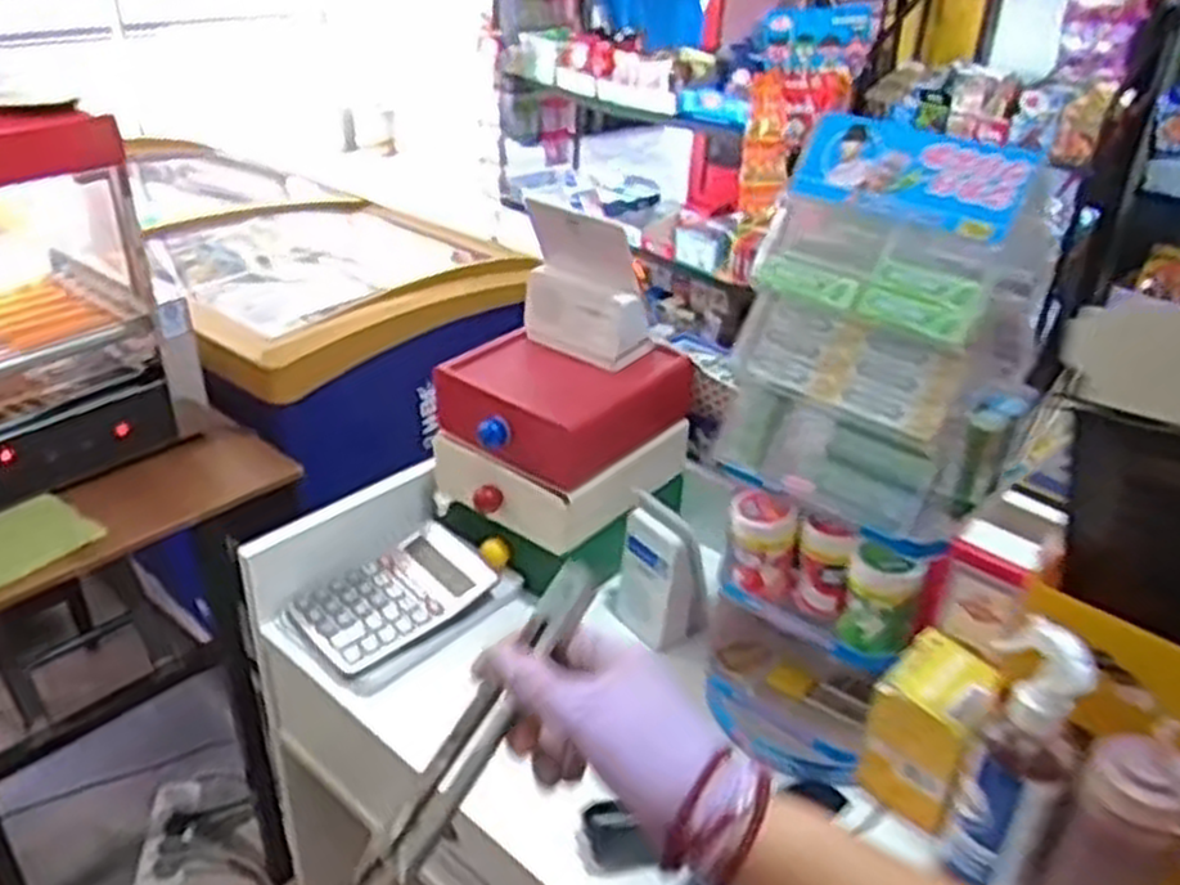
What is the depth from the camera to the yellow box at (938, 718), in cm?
73.0
